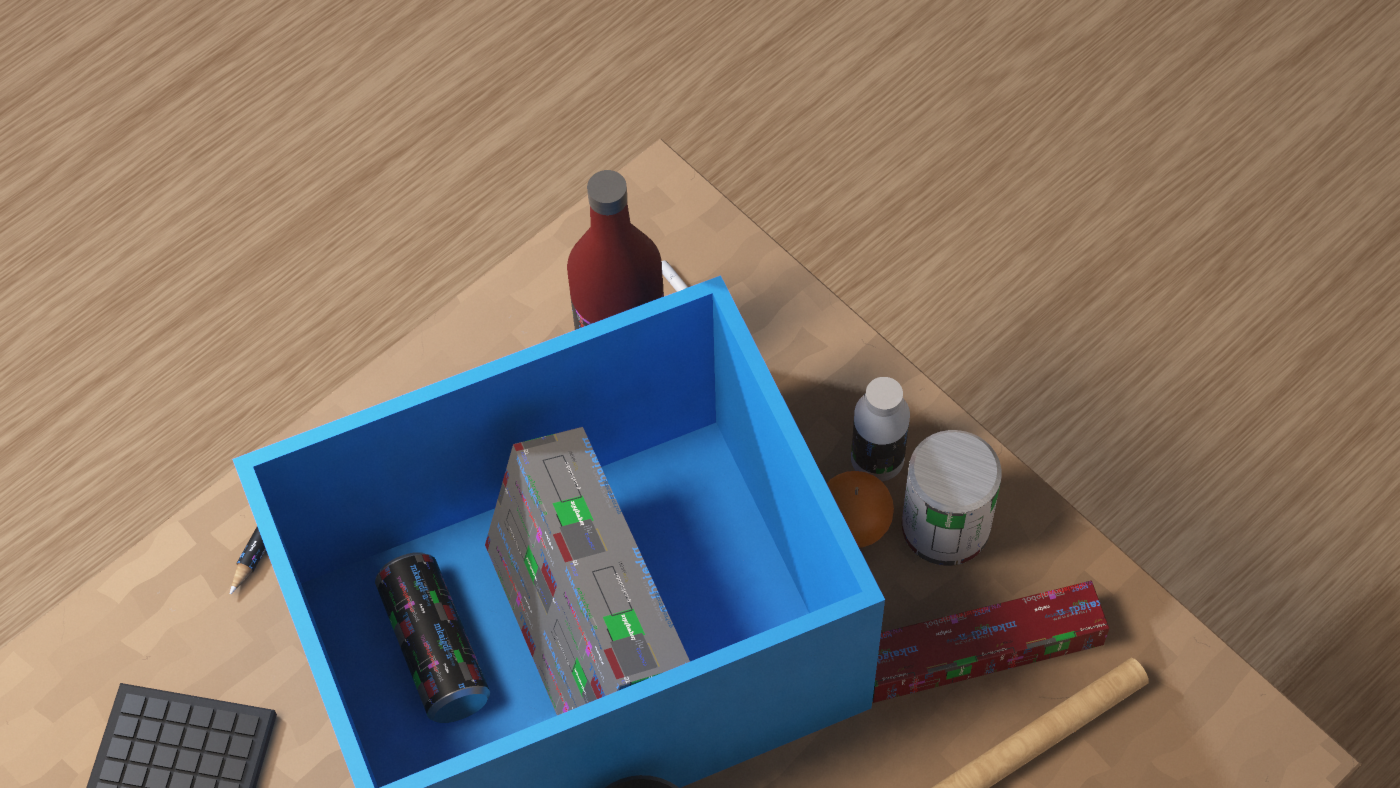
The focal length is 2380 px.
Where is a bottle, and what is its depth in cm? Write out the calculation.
Position in the image: (880, 429)
Edges: (853, 425), (907, 431)
Span in the image = √((907 - 853)² + (431 - 425)²) = 54 px
Physical span ≈ 4.5 cm
Depth = focal length · physical span / span in the image = 2380 · 4.5 / 54 = 198.3 cm
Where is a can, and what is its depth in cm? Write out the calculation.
Position in the image: (950, 497)
Edges: (906, 491), (995, 504)
Span in the image = √((995 - 906)² + (504 - 491)²) = 90 px
Physical span ≈ 7.1 cm
Depth = focal length · physical span / span in the image = 2380 · 7.1 / 90 = 187.8 cm
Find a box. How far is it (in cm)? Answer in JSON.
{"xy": [576, 574], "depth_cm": 179.6}
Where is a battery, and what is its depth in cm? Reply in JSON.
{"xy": [672, 277], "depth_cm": 210.3}
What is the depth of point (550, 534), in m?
1.815
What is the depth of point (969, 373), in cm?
312.4
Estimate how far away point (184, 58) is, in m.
3.389
